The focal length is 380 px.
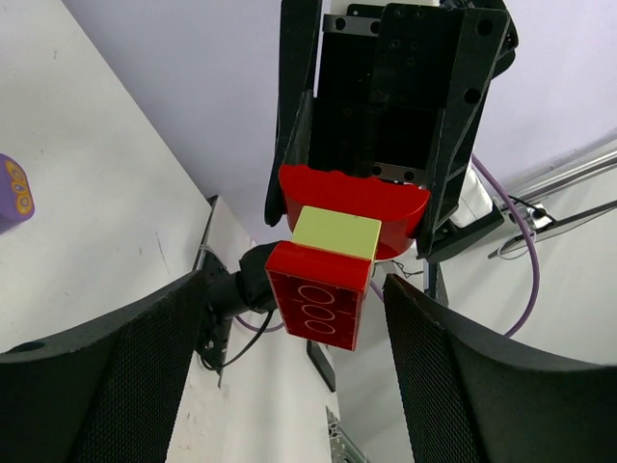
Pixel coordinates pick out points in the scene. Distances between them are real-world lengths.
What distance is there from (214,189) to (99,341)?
2.424 feet

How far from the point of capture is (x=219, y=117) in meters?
0.711

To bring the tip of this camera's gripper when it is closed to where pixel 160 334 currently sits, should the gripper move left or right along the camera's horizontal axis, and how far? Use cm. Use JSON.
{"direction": "left", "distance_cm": 3.6}

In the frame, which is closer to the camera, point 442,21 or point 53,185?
point 442,21

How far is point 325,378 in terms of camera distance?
0.960 meters

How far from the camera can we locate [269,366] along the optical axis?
706 millimetres

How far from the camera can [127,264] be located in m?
0.455

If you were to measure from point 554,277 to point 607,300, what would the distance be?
19.5cm

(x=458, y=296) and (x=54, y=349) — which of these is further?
(x=458, y=296)

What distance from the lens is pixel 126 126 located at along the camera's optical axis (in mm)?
589

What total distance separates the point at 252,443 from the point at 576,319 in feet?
3.386

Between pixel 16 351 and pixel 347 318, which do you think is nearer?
pixel 16 351

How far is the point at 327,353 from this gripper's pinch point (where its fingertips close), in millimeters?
1007

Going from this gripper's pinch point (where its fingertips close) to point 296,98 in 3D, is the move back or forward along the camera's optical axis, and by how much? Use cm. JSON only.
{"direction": "forward", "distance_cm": 3.9}

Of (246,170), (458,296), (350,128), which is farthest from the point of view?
(458,296)

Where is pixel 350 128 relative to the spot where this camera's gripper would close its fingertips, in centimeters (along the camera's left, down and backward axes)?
(-3.1, -8.0, -7.4)

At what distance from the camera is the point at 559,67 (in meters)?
0.704

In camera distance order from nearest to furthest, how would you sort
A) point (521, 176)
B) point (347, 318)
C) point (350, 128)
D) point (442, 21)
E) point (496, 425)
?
point (496, 425) → point (347, 318) → point (442, 21) → point (350, 128) → point (521, 176)

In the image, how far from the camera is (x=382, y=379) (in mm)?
1213

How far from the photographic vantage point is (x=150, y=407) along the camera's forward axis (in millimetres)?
101

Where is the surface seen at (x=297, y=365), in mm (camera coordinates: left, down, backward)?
(22, 291, -838)

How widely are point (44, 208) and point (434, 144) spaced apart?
1.240 ft

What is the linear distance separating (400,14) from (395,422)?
1334mm

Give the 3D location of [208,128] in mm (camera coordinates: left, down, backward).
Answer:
(188, -201, -721)

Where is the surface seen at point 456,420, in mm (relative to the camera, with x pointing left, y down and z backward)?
(-31, 39, -78)

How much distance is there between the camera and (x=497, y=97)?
28.71 inches

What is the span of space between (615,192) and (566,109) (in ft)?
0.833
